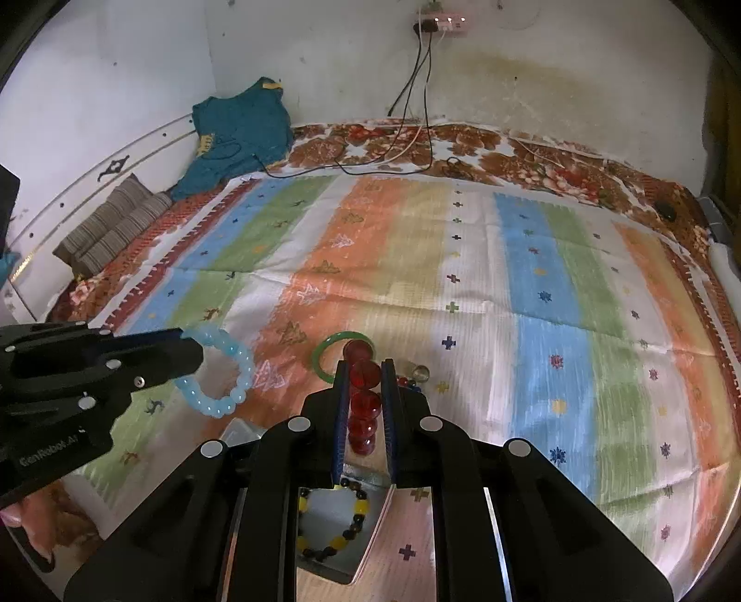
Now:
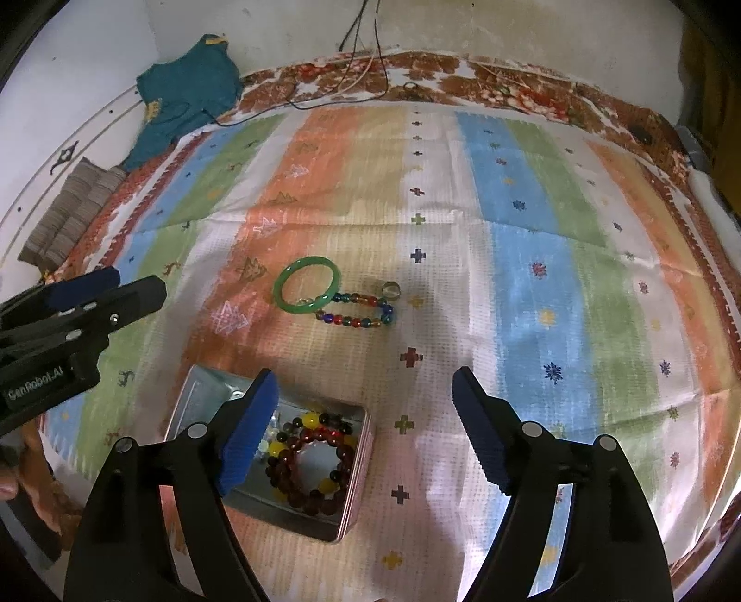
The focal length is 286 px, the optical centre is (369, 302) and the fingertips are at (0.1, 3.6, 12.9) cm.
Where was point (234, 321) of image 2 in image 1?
[272, 380]
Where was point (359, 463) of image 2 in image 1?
[378, 525]
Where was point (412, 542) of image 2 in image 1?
[411, 594]
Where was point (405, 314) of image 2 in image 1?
[432, 397]
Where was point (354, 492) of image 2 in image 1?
[372, 546]
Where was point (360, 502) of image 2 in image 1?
[370, 556]
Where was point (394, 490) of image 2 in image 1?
[402, 548]
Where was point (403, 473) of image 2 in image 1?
[412, 535]
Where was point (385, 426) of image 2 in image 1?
[401, 494]
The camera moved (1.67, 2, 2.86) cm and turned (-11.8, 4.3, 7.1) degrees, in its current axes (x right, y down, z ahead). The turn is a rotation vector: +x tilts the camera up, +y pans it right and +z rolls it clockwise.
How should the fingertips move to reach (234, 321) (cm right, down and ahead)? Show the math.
In image 1: (272, 380)
Lens distortion: too large to triangulate
Estimated depth ≈ 27.6 cm
Right of the camera ≈ -14.2 cm
Down from the camera ≈ 2.0 cm
Offset = (right, down, depth) − fingertips = (-14.2, 2.0, 27.6) − (0.1, 3.6, 12.9) = (-14.3, -1.6, 14.7) cm
If I closed now, would that point be between the fingertips? no
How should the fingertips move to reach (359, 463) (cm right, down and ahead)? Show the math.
In image 1: (378, 525)
Lens distortion: too large to triangulate
Estimated depth ≈ 14.7 cm
Right of the camera ≈ -0.6 cm
Down from the camera ≈ 9.4 cm
Offset = (right, down, depth) − fingertips = (-0.6, 9.4, 14.7) − (0.1, 3.6, 12.9) = (-0.7, 5.8, 1.8) cm
If I closed now, would that point be between the fingertips? no
